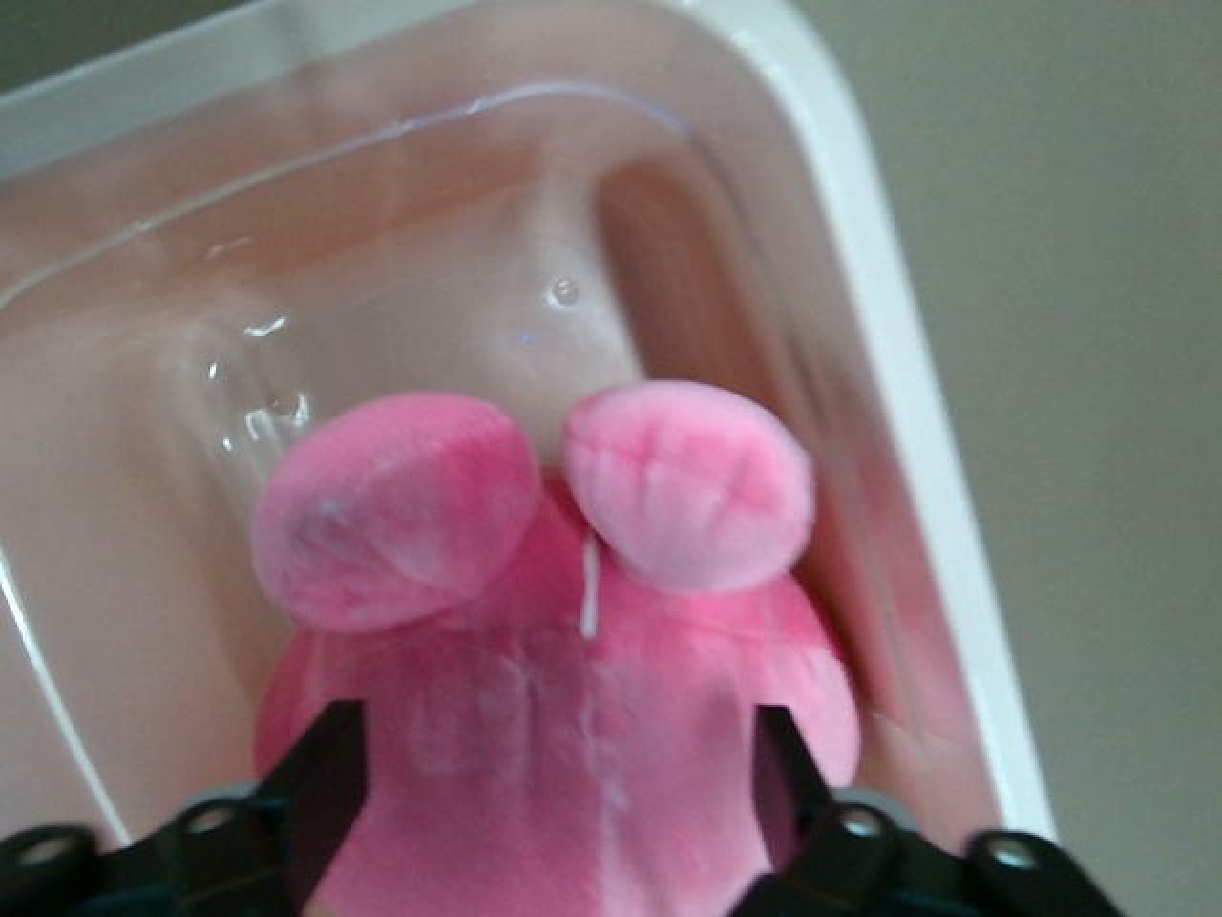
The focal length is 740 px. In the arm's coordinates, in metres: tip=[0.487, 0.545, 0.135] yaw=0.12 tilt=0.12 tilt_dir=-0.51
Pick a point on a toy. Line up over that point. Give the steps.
Toy: pixel (562, 644)
Where the gripper would land: (566, 723)
Error right in the image: about 0.000 m
Error up in the image: about 0.014 m
Image right, in the arm's axes = (cos(yaw), sin(yaw)) = (cos(0.12), sin(0.12)) = (0.993, 0.120)
Image up, in the arm's axes = (-sin(yaw), cos(yaw)) = (-0.120, 0.993)
Move = error right * image right + error up * image up = 0.000 * (0.993, 0.120) + 0.014 * (-0.120, 0.993) = (-0.002, 0.014) m
Goal = tip + move = (0.487, 0.545) + (-0.002, 0.014) = (0.485, 0.559) m
Length of the move = sqrt((-0.002)^2 + 0.014^2) = 0.014 m
Lined up before moving (within 0.02 m)? 0.014 < 0.02, so yes
